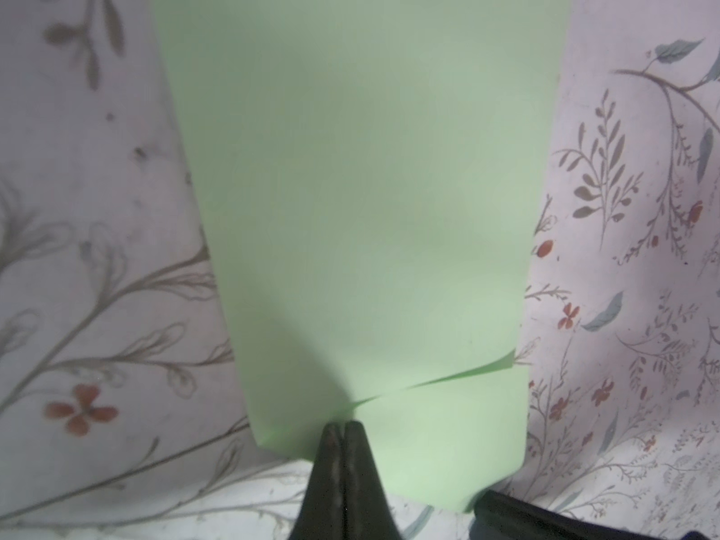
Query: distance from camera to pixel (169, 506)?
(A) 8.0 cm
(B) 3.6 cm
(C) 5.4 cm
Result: A
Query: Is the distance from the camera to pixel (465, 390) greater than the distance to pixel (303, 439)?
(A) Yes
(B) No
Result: A
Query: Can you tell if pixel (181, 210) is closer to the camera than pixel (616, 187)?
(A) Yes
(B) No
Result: A
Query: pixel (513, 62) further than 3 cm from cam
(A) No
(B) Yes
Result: B
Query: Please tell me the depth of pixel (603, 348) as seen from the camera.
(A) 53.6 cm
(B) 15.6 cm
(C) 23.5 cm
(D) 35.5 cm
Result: B
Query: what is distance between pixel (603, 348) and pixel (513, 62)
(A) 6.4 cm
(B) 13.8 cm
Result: B
